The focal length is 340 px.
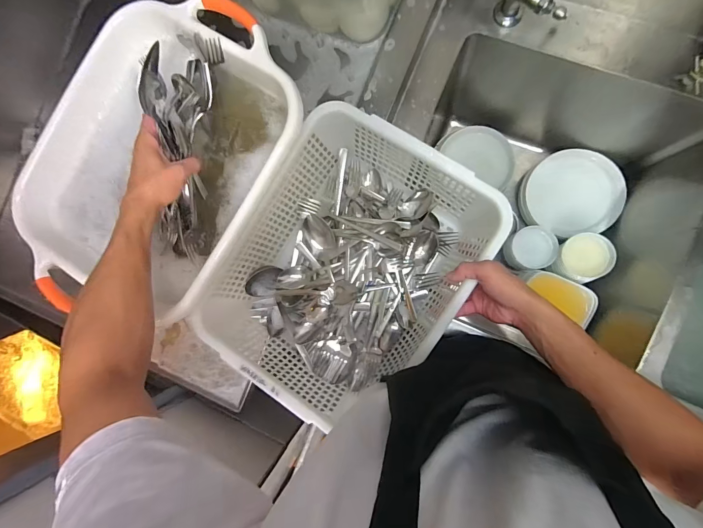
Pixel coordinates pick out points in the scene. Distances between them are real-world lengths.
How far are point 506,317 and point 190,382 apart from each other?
1.865 ft

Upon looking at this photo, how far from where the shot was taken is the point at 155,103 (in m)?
0.446

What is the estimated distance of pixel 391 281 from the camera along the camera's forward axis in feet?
1.967

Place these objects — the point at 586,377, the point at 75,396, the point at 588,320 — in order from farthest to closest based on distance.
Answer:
the point at 588,320 → the point at 586,377 → the point at 75,396

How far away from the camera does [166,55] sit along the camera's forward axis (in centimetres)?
54.1

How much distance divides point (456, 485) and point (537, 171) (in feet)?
2.836

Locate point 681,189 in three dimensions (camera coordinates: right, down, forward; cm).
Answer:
(65.5, -14.7, 68.0)

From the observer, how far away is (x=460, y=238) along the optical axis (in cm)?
57.9

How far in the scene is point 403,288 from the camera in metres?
0.589

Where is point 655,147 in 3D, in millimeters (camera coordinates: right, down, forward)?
(667, -257, 753)

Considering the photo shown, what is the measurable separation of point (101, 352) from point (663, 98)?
1.049 meters

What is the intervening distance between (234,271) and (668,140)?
0.915 m

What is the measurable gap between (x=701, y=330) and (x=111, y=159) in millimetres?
1282

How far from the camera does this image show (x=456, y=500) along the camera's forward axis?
225 millimetres

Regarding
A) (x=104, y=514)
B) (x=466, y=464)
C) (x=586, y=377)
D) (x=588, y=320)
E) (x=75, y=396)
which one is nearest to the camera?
(x=104, y=514)

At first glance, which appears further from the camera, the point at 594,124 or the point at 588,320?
the point at 594,124

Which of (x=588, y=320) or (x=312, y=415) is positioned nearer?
(x=312, y=415)

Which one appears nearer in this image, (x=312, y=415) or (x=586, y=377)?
(x=586, y=377)

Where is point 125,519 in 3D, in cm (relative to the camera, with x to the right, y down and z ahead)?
(-13.3, 15.0, 20.2)

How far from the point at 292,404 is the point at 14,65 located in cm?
89.7

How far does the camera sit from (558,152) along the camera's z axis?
2.822ft

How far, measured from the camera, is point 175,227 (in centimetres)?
51.3

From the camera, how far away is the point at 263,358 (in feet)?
1.828
